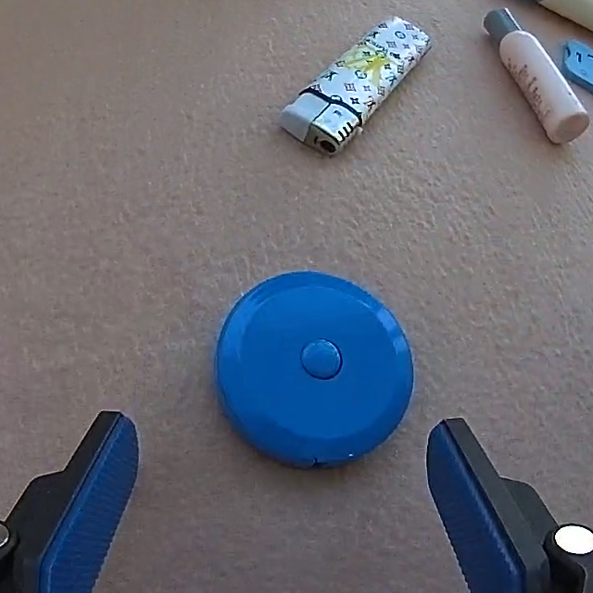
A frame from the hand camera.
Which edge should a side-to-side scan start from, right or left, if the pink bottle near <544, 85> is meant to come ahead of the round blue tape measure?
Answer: right
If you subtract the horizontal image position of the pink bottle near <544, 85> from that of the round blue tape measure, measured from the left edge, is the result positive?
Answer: no
